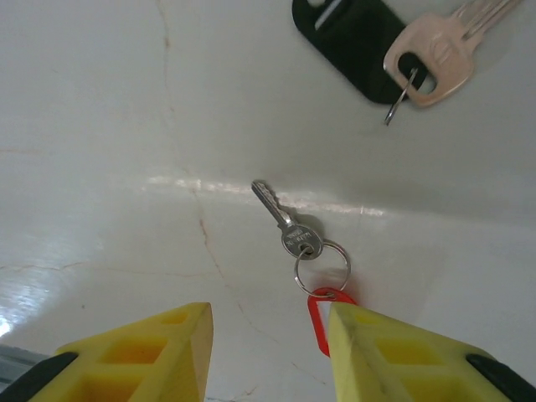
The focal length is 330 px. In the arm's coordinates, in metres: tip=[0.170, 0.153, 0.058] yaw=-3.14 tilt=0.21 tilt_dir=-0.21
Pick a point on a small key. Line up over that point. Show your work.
Small key: pixel (289, 230)
Spot straight below the gripper: (293, 238)
Offset right in the image ≈ -0.002 m
Offset up in the image ≈ 0.003 m
Image right, in the arm's axes = (cos(yaw), sin(yaw)) = (cos(-3.14), sin(-3.14)) = (-1.000, -0.002)
Image up, in the arm's axes = (-sin(yaw), cos(yaw)) = (0.002, -1.000)
Move = offset right * image right + offset up * image up = -0.002 * (-1.000, -0.002) + 0.003 * (0.002, -1.000) = (0.002, -0.003) m
Target = tip + move = (0.170, 0.153) + (0.002, -0.003) = (0.172, 0.150) m
Distance to move = sqrt(0.002^2 + (-0.003)^2) = 0.004 m
Lined up already (within 0.02 m)? 0.004 < 0.02, so yes
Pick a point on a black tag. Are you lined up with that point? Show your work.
Black tag: pixel (347, 38)
Spot straight below the gripper: (293, 238)
Offset right in the image ≈ 0.014 m
Offset up in the image ≈ 0.074 m
Image right, in the arm's axes = (cos(yaw), sin(yaw)) = (cos(-3.14), sin(-3.14)) = (-1.000, -0.002)
Image up, in the arm's axes = (-sin(yaw), cos(yaw)) = (0.002, -1.000)
Move = offset right * image right + offset up * image up = 0.014 * (-1.000, -0.002) + 0.074 * (0.002, -1.000) = (-0.014, -0.074) m
Target = tip + move = (0.170, 0.153) + (-0.014, -0.074) = (0.156, 0.079) m
Distance to move = sqrt((-0.014)^2 + (-0.074)^2) = 0.075 m
Lined up (within 0.02 m)? 0.075 >= 0.02, so no
